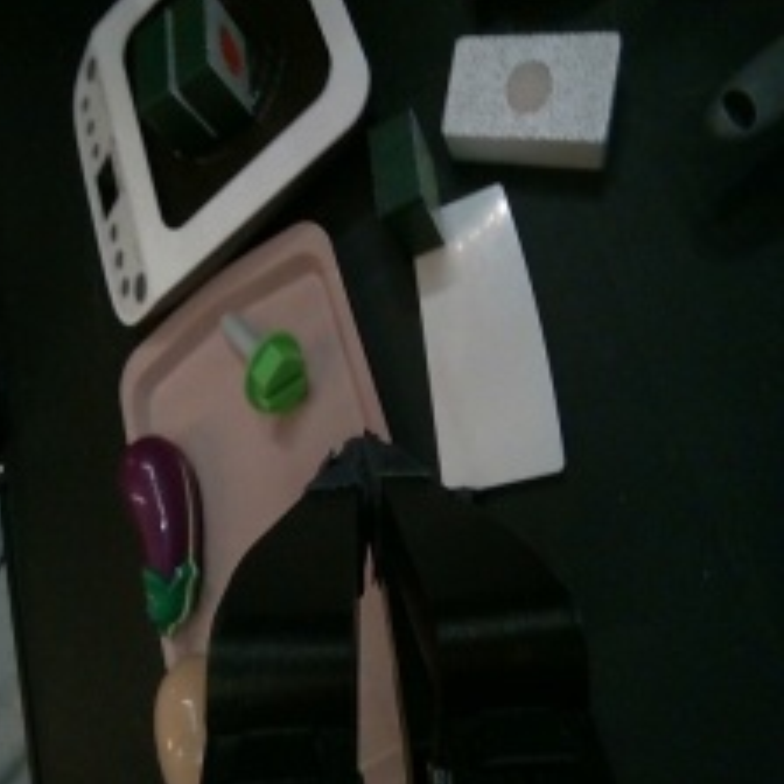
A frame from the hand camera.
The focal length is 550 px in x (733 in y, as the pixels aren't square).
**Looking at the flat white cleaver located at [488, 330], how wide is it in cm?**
5.2 centimetres

